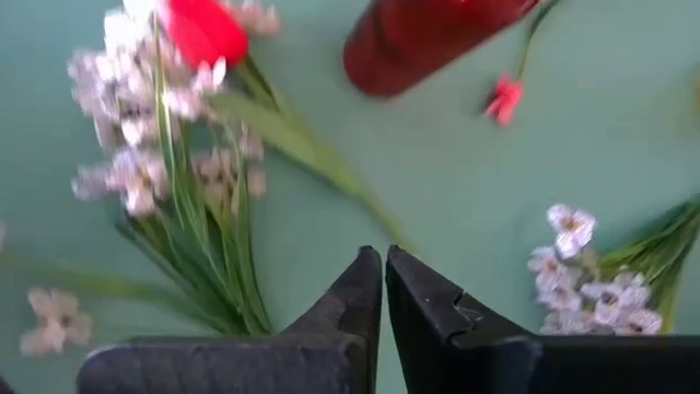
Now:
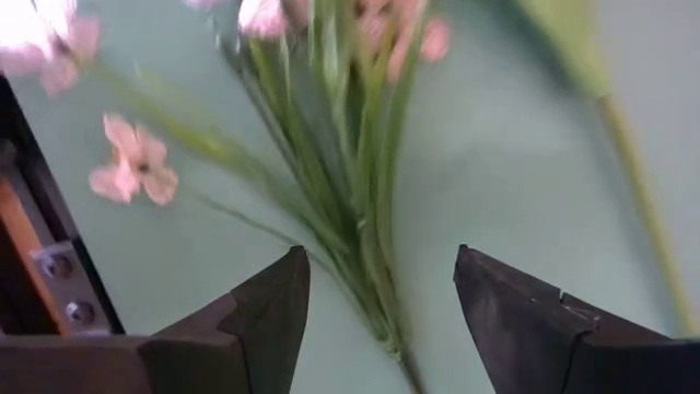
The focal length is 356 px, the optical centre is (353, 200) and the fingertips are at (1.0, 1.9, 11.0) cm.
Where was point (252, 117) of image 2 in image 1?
[146, 262]
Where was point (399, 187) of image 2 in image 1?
[261, 276]
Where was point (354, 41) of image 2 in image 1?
[205, 202]
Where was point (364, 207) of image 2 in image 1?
[239, 299]
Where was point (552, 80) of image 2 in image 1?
[331, 192]
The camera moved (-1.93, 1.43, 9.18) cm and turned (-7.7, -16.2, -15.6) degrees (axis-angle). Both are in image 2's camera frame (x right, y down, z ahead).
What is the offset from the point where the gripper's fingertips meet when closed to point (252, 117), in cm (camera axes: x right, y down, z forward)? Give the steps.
Match in image 1: (146, 262)
Lens distortion: small
With the camera's turn undone = (146, 262) rotated by (7.7, 16.2, 15.6) degrees = (262, 171)
Shift in y = 171 − 117 = 54 px
Pixels from centre = 171 − 200 = -29 px
Depth = (focal length × move down − pixels from centre × move ahead) / shift = (356 × 1.43 − (-29) × 9.18) / 54 = (509.08 − (-266.22)) / 54 = 775.3 / 54 = 14.4 cm
Right of the camera = (x − centre x) × depth / focal length = (252 − 353) × 14.4 / 356 = -4.1 cm
Down from the camera = (y − centre y) × depth / focal length = (117 − 200) × 14.4 / 356 = -3.4 cm
Offset = (right, down, depth) − fingertips = (-4.1, -3.4, 14.4) − (1.0, 1.9, 11.0) = (-5.1, -5.3, 3.4) cm
Between the fingers? no
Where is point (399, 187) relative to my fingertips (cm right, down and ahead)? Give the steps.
Match in image 1: (261, 276)
Lens distortion: small
With the camera's turn undone = (261, 276) rotated by (7.7, 16.2, 15.6) degrees = (353, 213)
Shift in x = 353 − 399 = -46 px
Pixels from centre = 353 − 353 = 0 px
Depth = (focal length × move right − pixels from centre × move ahead) / shift = (356 × (-1.93) − 0 × 9.18) / (-46) = (-687.08 − 0) / (-46) = -687.08 / (-46) = 14.9 cm
Right of the camera = (x − centre x) × depth / focal length = (399 − 353) × 14.9 / 356 = 1.9 cm
Down from the camera = (y − centre y) × depth / focal length = (187 − 200) × 14.9 / 356 = -0.5 cm
Offset = (right, down, depth) − fingertips = (1.9, -0.5, 14.9) − (1.0, 1.9, 11.0) = (0.9, -2.4, 3.9) cm
Between the fingers? no
